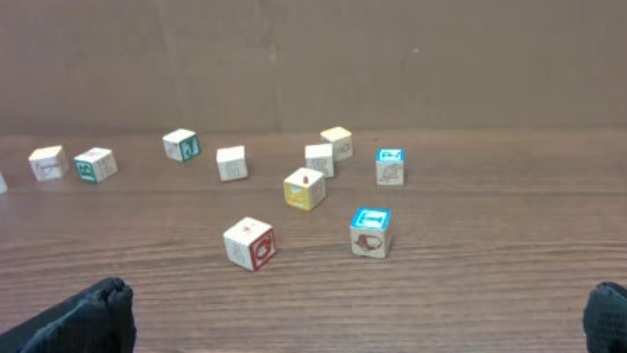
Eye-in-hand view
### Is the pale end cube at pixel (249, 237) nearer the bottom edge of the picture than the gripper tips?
No.

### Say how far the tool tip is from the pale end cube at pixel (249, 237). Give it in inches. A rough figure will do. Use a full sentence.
The pale end cube at pixel (249, 237) is located 12 inches from the end effector's fingertips.

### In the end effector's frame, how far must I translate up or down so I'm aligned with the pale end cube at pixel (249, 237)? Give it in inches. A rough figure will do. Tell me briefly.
Shift 6 inches down.

